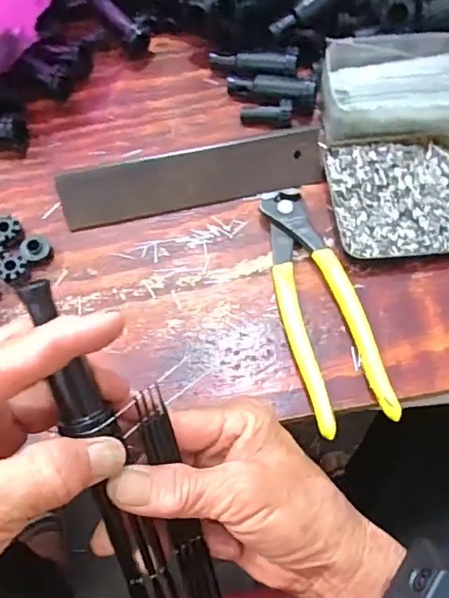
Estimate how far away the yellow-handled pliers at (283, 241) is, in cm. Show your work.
Opposite edges: (259, 207), (335, 421)
Actual size parallel to the image plane ≈ 14.4 cm
Apparent size = √((335 - 259)² + (421 - 207)²) = 227 px
Focal length ≈ 530 px
Distance = focal length · actual size / apparent size = 530 · 14.4 / 227 = 33.6 cm
